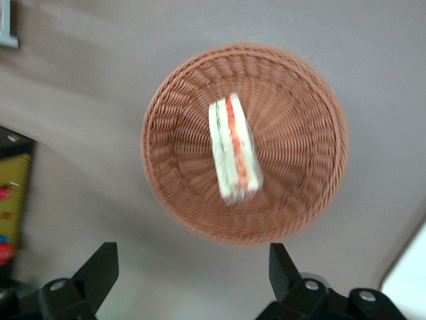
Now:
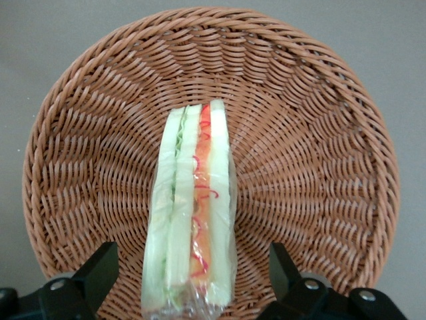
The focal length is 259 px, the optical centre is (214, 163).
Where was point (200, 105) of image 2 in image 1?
[224, 99]
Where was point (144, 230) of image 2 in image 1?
[209, 177]
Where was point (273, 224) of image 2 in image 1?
[283, 157]
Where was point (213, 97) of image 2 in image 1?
[231, 91]
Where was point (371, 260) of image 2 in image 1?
[337, 161]
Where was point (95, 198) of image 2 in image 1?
[177, 166]
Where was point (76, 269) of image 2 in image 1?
[178, 204]
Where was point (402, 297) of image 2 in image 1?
[375, 185]
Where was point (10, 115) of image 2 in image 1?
[119, 130]
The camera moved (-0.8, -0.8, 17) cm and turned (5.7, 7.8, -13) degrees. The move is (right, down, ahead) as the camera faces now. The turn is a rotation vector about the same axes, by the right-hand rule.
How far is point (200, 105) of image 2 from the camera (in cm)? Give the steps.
Same point in image 1: (224, 99)
Lens distortion: small
Corrected for the turn = (224, 99) rotated by (-5.7, -7.8, 13) degrees = (200, 125)
Shift in y = 125 - 105 = 20 px
Pixels from centre = 125 - 163 = -38 px
Depth = (focal length · move down - pixels from centre · move ahead) / shift = (259 · (-0.8) - (-38) · 17) / 20 = (-207.2 - (-646)) / 20 = 438.8 / 20 = 21.9 cm
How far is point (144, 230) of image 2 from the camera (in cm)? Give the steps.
Same point in image 1: (209, 177)
Lens distortion: small
Corrected for the turn = (209, 177) rotated by (-5.7, -7.8, 13) degrees = (167, 198)
Shift in y = 198 - 230 = -32 px
Pixels from centre = 198 - 163 = 35 px
Depth = (focal length · move down - pixels from centre · move ahead) / shift = (259 · (-0.8) - 35 · 17) / (-32) = (-207.2 - 595) / (-32) = -802.2 / (-32) = 25.1 cm
